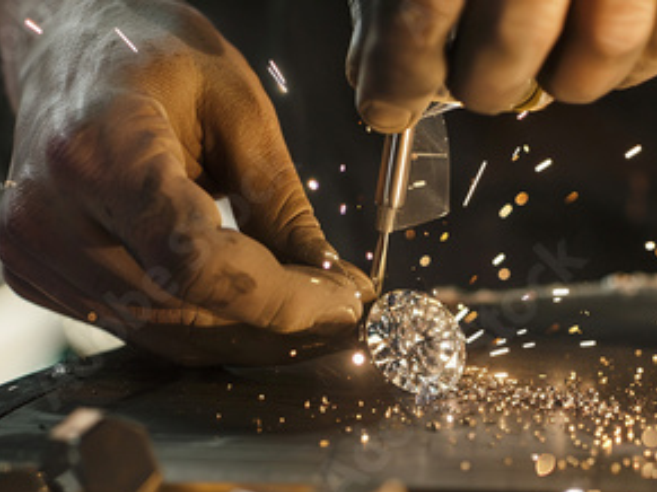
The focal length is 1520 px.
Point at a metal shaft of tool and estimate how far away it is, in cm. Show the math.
Location: (391, 197)
Endpoints: (375, 290), (403, 132)
Size in pixels = sqrt((403 - 375)^2 + (290 - 132)^2) = 160 px
True size: about 3.5 cm
Distance from the camera = focal length * true size / size in pixels = 1520 * 3.5 / 160 = 33.2 cm
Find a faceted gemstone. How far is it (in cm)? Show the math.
Location: (416, 341)
Endpoints: (382, 296), (450, 389)
Size in pixels = sqrt((450 - 382)^2 + (389 - 296)^2) = 115 px
True size: about 2.4 cm
Distance from the camera = focal length * true size / size in pixels = 1520 * 2.4 / 115 = 31.7 cm
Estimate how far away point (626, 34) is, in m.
0.288
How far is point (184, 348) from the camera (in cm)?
32.9
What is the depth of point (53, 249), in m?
0.333
